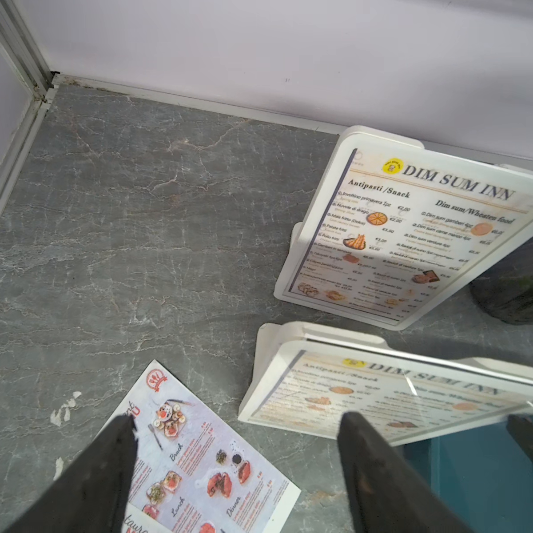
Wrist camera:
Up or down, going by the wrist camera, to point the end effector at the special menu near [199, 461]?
It has to go down to point at the special menu near [199, 461].
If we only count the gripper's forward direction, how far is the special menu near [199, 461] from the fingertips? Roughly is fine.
137 millimetres along the approach axis.
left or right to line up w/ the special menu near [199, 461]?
It's left for the special menu near [199, 461].
